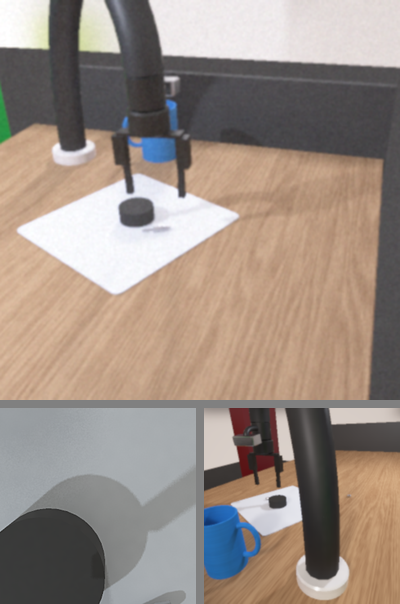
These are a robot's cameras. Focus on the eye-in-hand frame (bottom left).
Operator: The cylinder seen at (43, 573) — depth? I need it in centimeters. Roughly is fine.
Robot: 18 centimeters
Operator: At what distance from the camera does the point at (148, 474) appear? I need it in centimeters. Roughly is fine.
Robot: 20 centimeters
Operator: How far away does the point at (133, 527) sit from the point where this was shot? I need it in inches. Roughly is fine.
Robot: 8 inches
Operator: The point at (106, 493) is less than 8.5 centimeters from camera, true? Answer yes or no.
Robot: No
